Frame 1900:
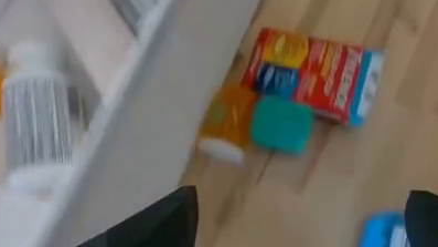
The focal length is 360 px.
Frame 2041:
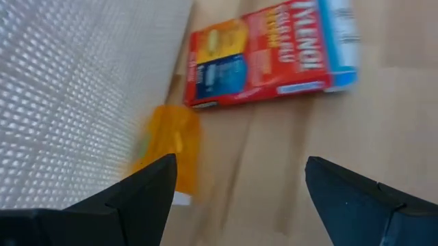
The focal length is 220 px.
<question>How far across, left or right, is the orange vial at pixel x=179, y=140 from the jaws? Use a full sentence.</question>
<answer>The off-center distance of the orange vial at pixel x=179, y=140 from the gripper centerline is 0.042 m left.</answer>
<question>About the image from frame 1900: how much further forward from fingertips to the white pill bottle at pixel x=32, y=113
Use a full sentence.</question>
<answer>The gripper's remaining advance to be level with the white pill bottle at pixel x=32, y=113 is 0.177 m.</answer>
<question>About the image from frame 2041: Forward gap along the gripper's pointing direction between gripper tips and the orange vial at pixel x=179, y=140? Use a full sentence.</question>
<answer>Looking down the gripper's axis, the fingertips are behind the orange vial at pixel x=179, y=140 by 0.061 m.</answer>
